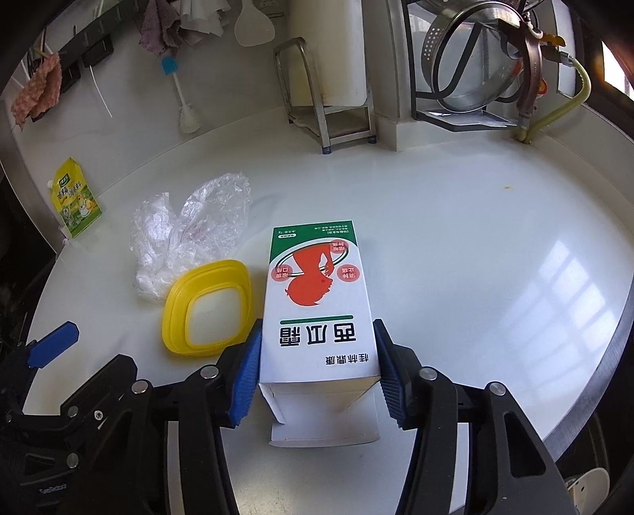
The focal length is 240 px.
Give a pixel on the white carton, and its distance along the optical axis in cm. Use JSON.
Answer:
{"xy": [317, 313], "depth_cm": 11.1}

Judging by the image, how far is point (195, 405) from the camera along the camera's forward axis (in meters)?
0.060

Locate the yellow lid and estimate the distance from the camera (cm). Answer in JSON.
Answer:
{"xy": [208, 307], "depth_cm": 17.1}

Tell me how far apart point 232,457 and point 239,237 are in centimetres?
17.8

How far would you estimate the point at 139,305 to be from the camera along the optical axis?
185mm

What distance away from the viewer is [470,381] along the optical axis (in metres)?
0.108

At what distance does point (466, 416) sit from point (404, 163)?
0.272 m

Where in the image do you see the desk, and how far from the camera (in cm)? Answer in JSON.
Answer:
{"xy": [476, 246], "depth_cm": 16.6}

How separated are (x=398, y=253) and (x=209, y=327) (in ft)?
0.488

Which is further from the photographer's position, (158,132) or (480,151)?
(158,132)

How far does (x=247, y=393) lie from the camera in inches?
3.16

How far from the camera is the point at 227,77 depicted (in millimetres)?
335

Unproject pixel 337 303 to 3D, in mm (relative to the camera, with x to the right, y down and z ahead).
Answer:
(9, 15, 113)

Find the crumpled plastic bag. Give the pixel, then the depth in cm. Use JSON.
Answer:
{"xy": [190, 230], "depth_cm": 17.8}

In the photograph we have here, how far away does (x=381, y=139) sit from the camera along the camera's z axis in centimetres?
29.7

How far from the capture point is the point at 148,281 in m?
0.163

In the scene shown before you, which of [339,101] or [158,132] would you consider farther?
[158,132]

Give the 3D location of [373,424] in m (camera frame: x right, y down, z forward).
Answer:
(0.027, 0.076, 0.101)

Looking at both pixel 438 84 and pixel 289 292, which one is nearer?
pixel 289 292

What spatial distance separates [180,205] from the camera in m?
0.290

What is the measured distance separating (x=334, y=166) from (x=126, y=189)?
18.37 inches
